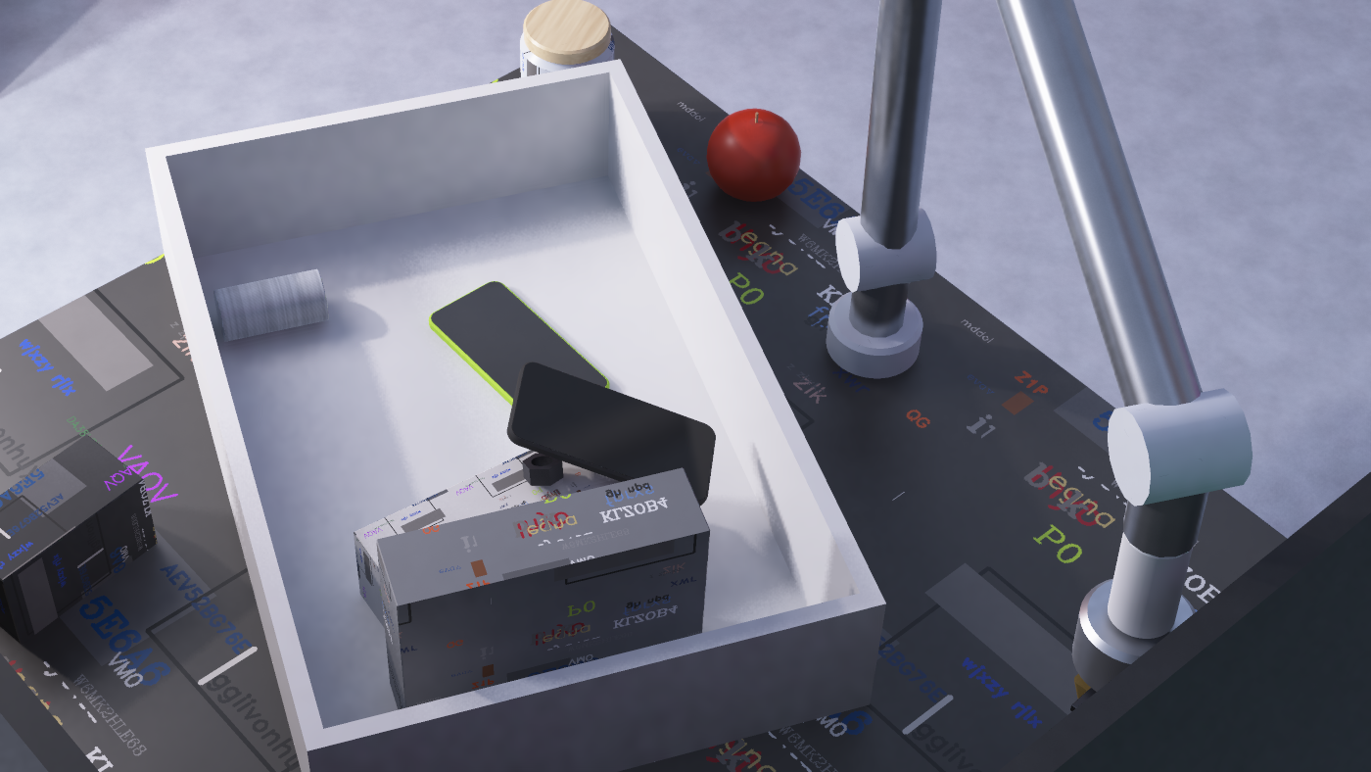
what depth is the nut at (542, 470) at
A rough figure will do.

Around 1.7 m.

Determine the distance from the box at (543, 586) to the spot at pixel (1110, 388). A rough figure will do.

Just about 1.4 m.

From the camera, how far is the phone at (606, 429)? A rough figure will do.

Looks like 1.7 m.

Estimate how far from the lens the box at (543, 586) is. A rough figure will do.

That's 1.5 m.

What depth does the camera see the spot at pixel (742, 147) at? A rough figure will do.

Maybe 2.0 m.

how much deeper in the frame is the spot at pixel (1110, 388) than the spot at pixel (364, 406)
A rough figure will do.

My estimate is 0.9 m.

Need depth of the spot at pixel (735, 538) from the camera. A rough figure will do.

I'd estimate 1.8 m.

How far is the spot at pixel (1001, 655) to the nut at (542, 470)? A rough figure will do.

I get 0.4 m.

